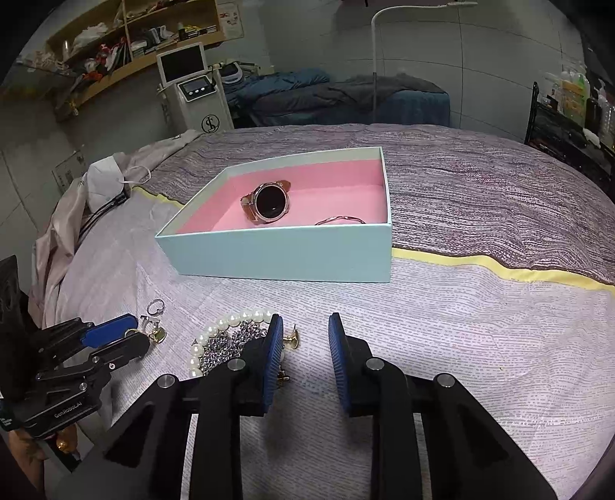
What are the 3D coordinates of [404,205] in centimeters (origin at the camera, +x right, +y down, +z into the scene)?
(9.7, -5.4, 21.8)

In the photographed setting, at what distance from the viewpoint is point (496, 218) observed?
167mm

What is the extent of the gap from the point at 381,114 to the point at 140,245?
924 mm

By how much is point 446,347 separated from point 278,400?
9.9 centimetres

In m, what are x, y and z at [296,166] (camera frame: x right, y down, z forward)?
(-0.013, -0.109, 0.262)

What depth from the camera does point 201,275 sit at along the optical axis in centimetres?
20.4

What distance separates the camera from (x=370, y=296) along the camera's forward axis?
0.492ft

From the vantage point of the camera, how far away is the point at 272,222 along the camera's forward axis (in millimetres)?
245

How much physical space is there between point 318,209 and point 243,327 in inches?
5.78

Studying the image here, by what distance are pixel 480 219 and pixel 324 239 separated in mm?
157

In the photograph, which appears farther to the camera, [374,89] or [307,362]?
[374,89]

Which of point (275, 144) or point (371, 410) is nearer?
point (371, 410)

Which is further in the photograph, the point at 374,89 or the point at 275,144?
the point at 374,89

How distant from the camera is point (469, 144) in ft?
0.992

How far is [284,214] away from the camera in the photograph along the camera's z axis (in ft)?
0.823

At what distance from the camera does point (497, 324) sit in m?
0.107

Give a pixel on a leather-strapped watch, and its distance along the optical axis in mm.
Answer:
(269, 204), 238 mm

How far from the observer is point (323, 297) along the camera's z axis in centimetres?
15.9
